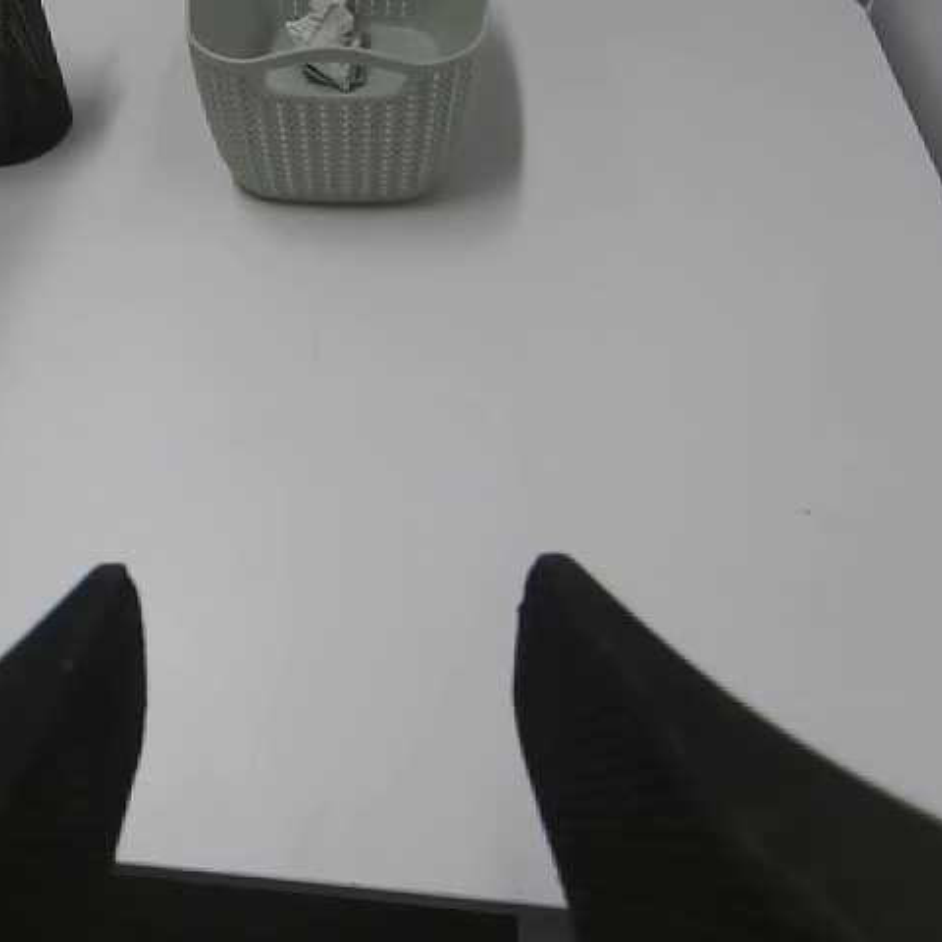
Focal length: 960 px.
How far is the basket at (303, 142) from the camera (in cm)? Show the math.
Physical span: about 12.8 cm
Edges: (205, 102), (470, 102)
Apparent span = 470 - 205 = 265 px
Distance = focal length * physical span / apparent span = 960 * 12.8 / 265 = 46.4 cm
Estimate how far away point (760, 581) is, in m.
0.37
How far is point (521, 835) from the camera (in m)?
0.32
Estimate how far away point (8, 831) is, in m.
0.07
